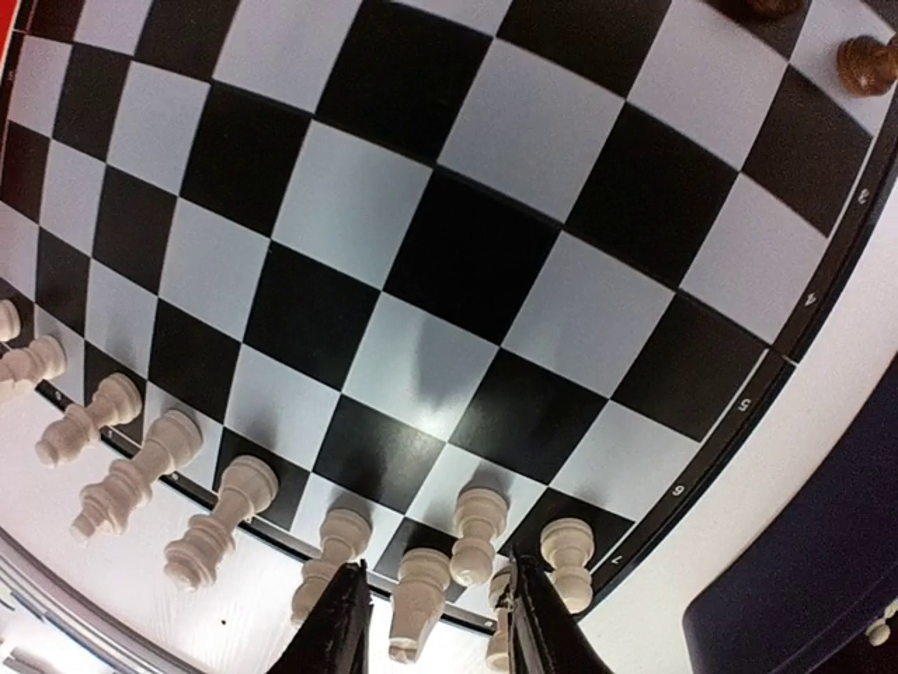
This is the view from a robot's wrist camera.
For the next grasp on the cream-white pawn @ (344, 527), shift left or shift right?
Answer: Left.
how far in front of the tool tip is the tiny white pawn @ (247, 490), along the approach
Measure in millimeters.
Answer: 38mm.
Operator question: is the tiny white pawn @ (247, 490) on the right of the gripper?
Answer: No.
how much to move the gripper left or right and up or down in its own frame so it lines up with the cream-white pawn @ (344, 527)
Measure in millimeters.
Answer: Left by 28mm and down by 26mm.
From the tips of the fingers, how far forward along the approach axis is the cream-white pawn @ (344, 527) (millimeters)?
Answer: 38mm.
